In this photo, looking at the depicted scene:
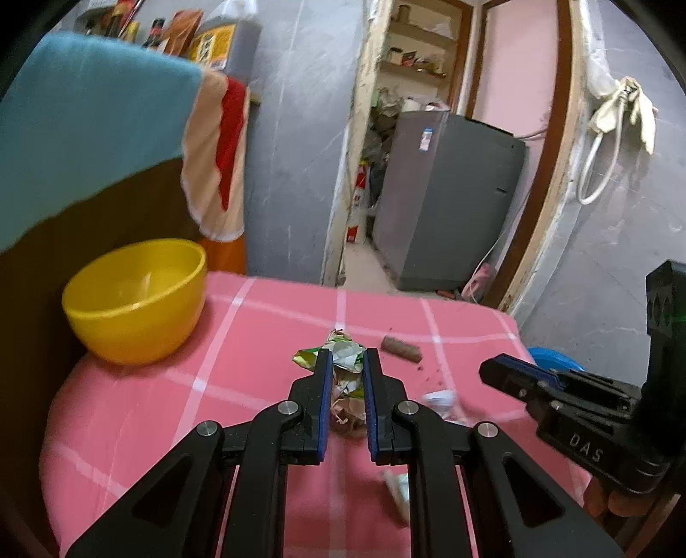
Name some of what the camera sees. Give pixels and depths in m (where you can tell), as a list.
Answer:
- pink table (257, 344): 0.211 m
- yellow bowl (133, 301)

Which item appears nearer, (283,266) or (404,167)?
(283,266)

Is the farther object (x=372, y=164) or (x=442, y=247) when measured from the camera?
(x=372, y=164)

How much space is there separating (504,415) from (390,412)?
0.186 metres

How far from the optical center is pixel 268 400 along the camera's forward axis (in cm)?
17.2

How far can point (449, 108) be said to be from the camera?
1.403 metres

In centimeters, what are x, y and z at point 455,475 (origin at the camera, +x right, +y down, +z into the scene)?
(2.6, 4.4, 4.7)

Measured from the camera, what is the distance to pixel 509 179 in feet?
3.108

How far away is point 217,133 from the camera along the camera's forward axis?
0.948 ft

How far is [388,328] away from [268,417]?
8.32 inches

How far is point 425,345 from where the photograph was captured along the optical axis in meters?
0.256

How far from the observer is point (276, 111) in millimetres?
465

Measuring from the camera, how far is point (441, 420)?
0.224 ft

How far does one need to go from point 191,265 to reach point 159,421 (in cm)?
14.1

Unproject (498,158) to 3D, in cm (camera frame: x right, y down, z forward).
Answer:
(66.4, -56.3, 89.0)

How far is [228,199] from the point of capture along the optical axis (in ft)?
1.320

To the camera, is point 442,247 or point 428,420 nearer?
point 428,420

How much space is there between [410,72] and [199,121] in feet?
5.985
